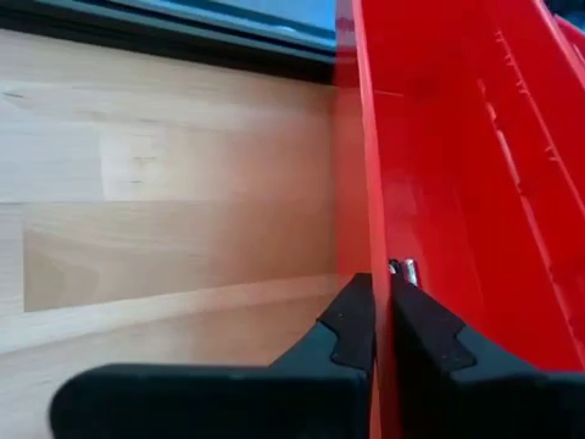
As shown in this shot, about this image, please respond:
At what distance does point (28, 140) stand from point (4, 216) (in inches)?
1.54

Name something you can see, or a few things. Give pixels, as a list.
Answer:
- battery (402, 271)

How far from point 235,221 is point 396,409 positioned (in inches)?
5.79

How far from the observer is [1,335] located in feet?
0.497

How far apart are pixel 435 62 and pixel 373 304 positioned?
0.241m

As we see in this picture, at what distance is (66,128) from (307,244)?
0.435ft

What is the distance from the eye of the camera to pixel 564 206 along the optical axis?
170 millimetres

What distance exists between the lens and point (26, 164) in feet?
0.602

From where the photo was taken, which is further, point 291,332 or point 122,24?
point 122,24

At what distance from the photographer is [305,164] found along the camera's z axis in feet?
0.831

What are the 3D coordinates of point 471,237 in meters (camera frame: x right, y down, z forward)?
(0.108, 0.011, 0.229)

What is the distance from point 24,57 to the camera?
0.681 ft

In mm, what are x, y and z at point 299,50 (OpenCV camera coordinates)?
(5, -118, 278)

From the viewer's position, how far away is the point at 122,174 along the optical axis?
0.199m

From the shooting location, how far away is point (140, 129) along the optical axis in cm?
21.5

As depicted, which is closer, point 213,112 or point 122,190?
point 122,190

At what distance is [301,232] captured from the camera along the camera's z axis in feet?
0.744

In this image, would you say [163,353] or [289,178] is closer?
[163,353]
